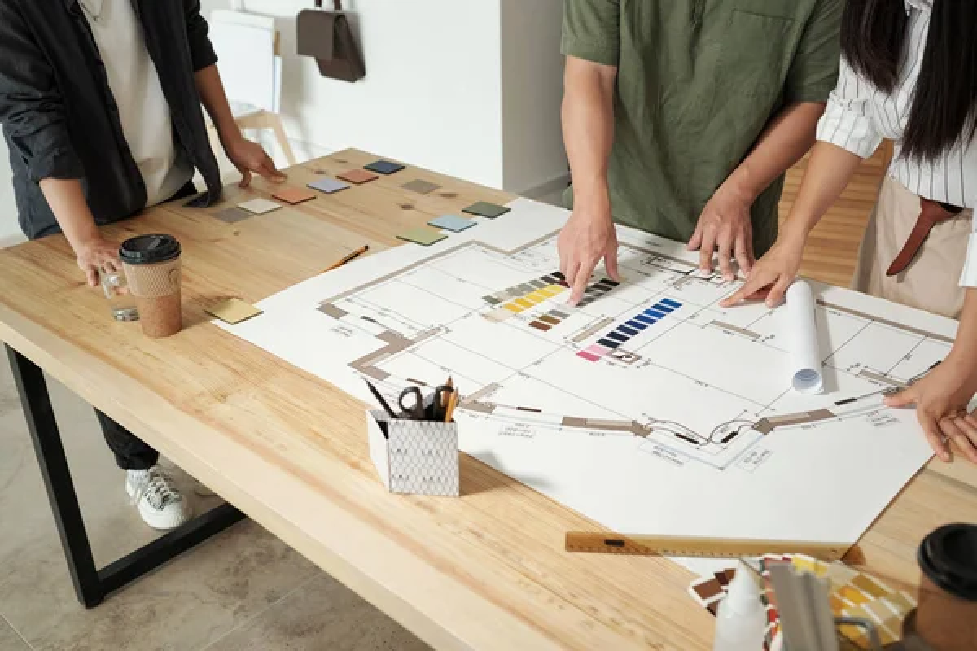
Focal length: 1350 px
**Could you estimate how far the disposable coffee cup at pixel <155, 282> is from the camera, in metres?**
About 1.98 m

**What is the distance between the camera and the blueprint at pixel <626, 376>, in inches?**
About 74 in

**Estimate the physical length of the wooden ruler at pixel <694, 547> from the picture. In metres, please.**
About 0.33 m

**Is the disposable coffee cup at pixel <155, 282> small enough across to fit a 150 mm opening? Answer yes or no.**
Yes

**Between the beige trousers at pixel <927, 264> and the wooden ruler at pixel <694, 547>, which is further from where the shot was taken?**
The beige trousers

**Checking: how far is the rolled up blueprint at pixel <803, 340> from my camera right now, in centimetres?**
About 192 cm

